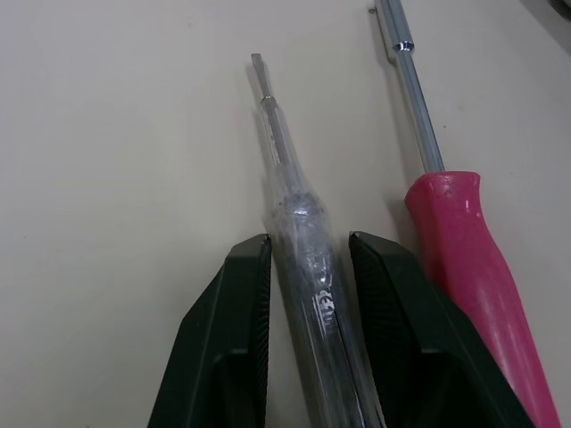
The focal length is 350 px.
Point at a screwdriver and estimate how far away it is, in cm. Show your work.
Location: (462, 259)
Edge pixels: (418, 229), (481, 208)
Span in pixels = sqrt((481 - 418)**2 + (229 - 208)**2) = 66 px
Physical span ~ 1.9 cm
Depth = focal length * physical span / span in pixels = 350 * 1.9 / 66 = 10.1 cm
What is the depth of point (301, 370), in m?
0.10
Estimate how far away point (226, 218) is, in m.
0.12
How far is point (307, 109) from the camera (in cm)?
13.6
